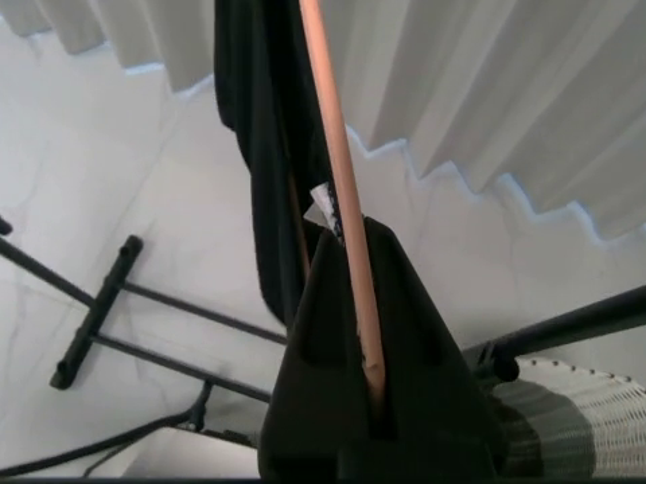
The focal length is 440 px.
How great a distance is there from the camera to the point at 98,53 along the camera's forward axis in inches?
53.99

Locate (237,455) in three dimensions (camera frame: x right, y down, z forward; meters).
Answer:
(-0.147, 0.367, 0.749)

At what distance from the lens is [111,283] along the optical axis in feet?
3.605

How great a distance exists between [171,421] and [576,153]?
1.187 metres

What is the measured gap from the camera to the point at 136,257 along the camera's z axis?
1.156 m

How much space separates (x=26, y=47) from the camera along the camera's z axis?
1.358 metres

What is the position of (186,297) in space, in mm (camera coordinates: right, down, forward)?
(-353, 144, 1129)

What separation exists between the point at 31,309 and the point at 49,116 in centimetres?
58.9

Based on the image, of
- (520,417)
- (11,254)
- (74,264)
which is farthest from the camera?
(74,264)

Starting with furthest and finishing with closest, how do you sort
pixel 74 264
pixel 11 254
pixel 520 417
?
pixel 74 264 → pixel 520 417 → pixel 11 254

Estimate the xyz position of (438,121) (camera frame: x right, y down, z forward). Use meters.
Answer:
(0.299, -0.313, 1.143)

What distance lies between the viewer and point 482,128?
44.90 inches

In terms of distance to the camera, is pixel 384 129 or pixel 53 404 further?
pixel 384 129

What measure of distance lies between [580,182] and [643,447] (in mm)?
715

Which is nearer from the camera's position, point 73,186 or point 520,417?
point 520,417

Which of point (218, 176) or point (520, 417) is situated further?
point (218, 176)

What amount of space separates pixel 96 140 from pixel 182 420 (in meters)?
0.830

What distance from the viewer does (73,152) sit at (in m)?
1.251

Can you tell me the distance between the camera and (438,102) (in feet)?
3.646

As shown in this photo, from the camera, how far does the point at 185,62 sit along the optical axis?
1284 millimetres

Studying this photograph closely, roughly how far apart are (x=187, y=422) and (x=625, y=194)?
1259 millimetres

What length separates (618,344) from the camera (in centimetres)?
117.5

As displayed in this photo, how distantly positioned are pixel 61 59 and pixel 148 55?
0.284 m
